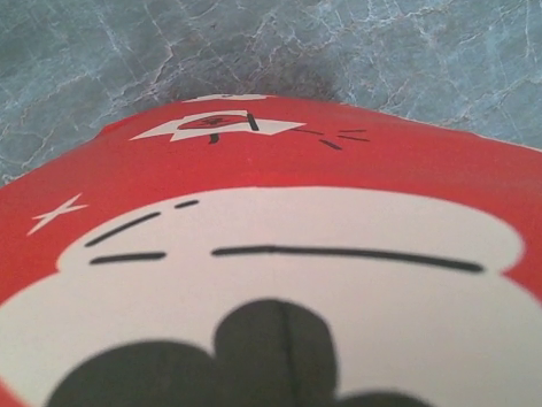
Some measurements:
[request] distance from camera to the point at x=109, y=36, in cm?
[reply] 20.6
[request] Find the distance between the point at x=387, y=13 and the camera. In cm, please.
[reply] 21.7
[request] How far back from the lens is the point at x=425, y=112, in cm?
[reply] 23.3
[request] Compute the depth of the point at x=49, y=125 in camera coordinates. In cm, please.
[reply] 21.5
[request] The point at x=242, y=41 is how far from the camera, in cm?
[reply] 21.4
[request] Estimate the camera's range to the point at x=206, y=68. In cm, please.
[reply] 21.5
